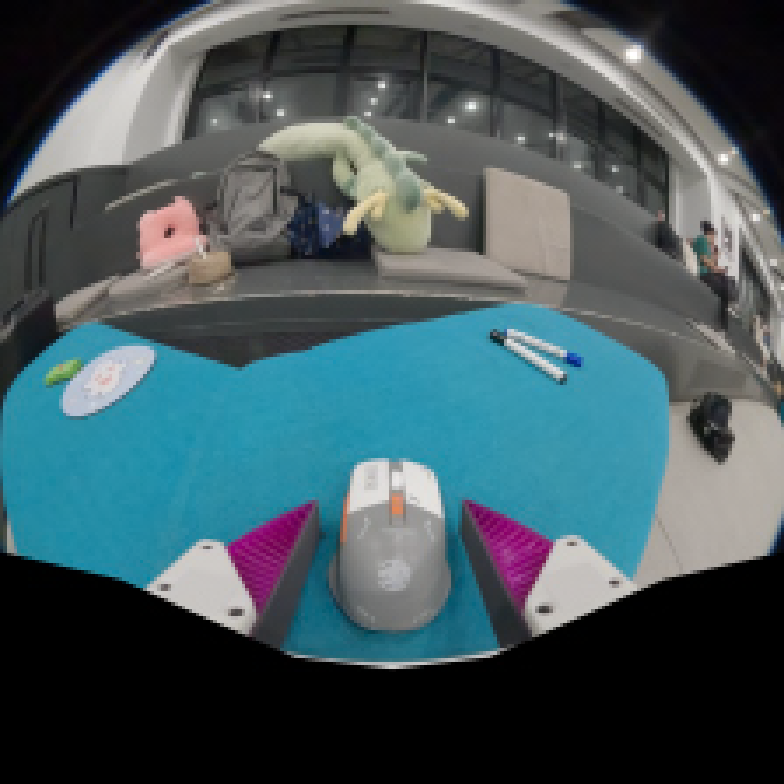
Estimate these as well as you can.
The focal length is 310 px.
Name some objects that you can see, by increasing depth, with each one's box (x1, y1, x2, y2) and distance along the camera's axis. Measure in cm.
1. gray computer mouse: [329, 458, 452, 630], 13.3 cm
2. small tan pouch: [189, 238, 234, 287], 70.4 cm
3. green dragon plush toy: [259, 116, 469, 256], 77.9 cm
4. gray backpack: [206, 150, 298, 266], 82.8 cm
5. beige cushion: [371, 245, 528, 290], 84.0 cm
6. pink plush pillow: [136, 196, 206, 270], 85.2 cm
7. dark blue fabric bag: [287, 200, 371, 259], 92.8 cm
8. beige cushion: [483, 168, 570, 280], 107.2 cm

